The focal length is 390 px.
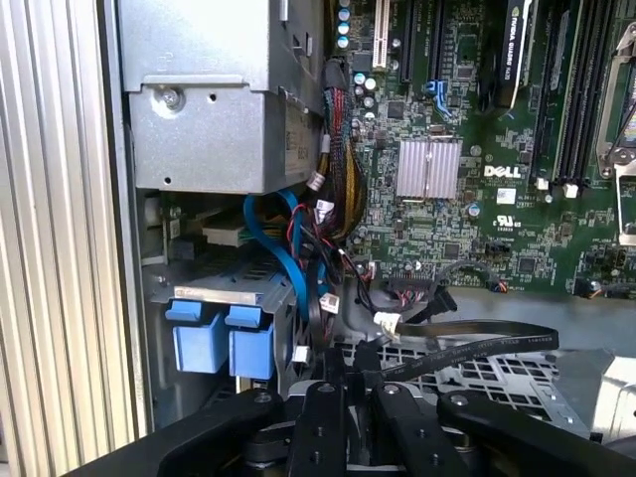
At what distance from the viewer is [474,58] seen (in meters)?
0.276

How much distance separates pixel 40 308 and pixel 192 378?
0.823 feet

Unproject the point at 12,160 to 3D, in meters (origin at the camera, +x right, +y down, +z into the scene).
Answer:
(-0.298, -0.080, 0.377)

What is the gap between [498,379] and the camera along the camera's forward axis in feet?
0.974

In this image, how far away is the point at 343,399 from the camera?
0.351ft

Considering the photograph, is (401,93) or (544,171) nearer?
(544,171)

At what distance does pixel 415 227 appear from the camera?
0.309m

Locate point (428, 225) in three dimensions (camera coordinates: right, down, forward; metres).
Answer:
(0.086, -0.014, 0.307)

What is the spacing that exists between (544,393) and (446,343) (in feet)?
0.257

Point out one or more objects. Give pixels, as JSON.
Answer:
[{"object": "flat black wire", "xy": [477, 348]}]

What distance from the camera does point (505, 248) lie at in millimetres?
299

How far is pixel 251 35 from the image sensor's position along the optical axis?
0.159m

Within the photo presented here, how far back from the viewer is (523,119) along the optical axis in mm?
280

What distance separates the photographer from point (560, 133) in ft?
0.818

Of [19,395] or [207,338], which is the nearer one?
[207,338]

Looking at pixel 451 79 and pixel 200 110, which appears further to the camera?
pixel 451 79

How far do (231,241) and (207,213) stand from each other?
0.024 metres

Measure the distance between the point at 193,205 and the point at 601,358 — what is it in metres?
0.263
